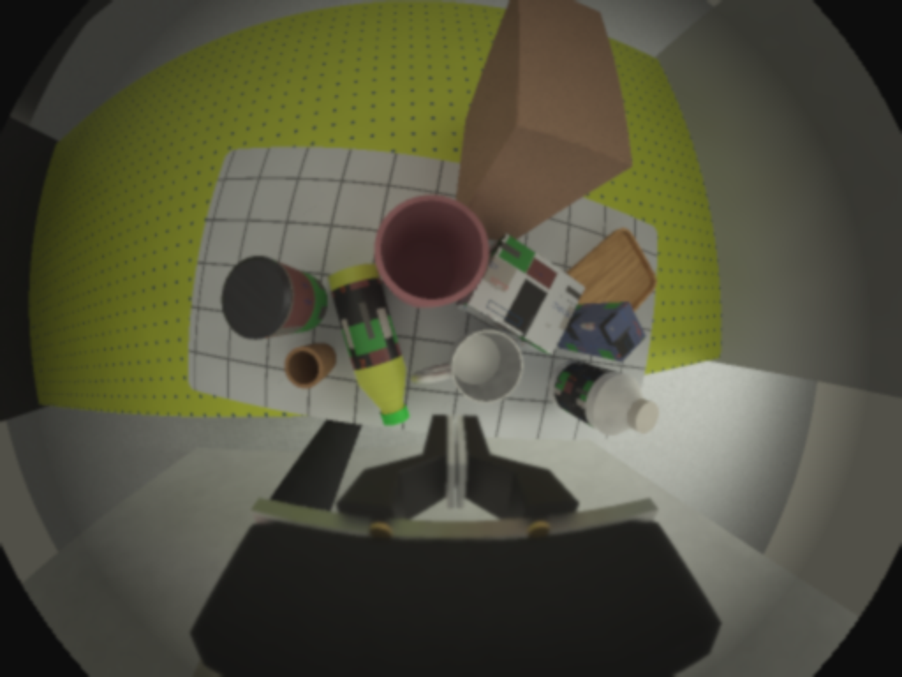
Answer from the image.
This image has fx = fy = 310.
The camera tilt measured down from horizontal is 81 deg.
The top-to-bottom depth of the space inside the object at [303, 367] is 6.2 cm.
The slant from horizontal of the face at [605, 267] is 0 deg.
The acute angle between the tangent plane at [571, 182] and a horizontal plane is 90 deg.
